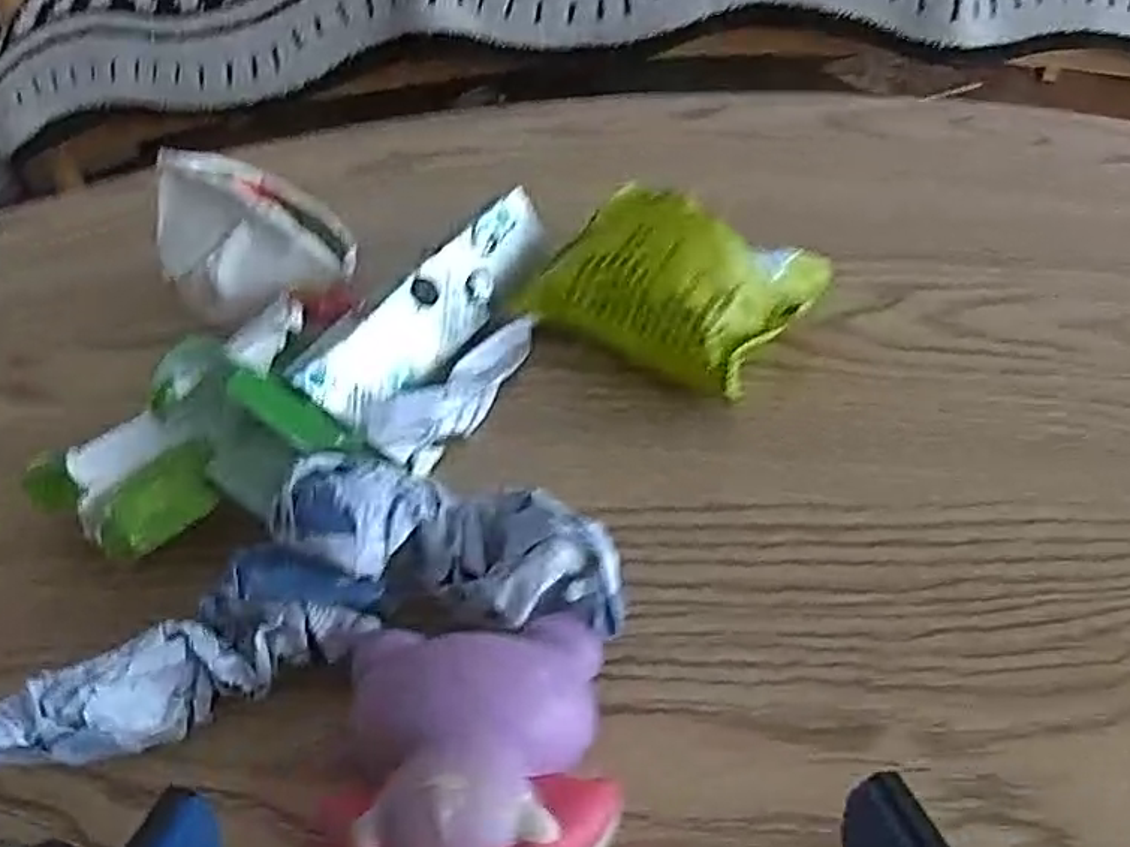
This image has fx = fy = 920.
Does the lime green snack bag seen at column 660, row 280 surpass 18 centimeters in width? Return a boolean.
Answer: False
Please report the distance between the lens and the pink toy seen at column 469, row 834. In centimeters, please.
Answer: Seen from the camera, the pink toy seen at column 469, row 834 lies at a depth of 16.7 centimeters.
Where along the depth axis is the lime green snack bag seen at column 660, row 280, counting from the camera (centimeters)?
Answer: The lime green snack bag seen at column 660, row 280 lies at roughly 27.7 centimeters from the camera.
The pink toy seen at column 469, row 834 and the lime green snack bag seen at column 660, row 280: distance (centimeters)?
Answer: A string stretched from the pink toy seen at column 469, row 834 to the lime green snack bag seen at column 660, row 280 would measure 18.4 centimeters.
